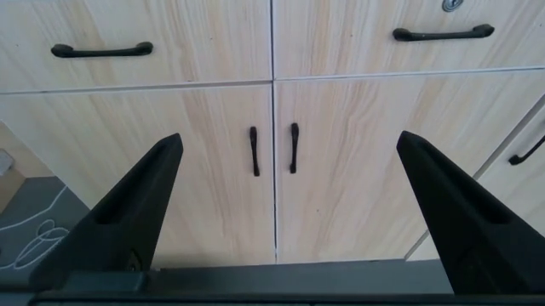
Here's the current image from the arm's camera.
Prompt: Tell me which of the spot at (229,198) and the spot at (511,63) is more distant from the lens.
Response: The spot at (229,198)

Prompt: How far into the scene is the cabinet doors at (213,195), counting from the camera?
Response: 69.4 cm

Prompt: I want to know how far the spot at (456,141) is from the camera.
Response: 59.4 cm

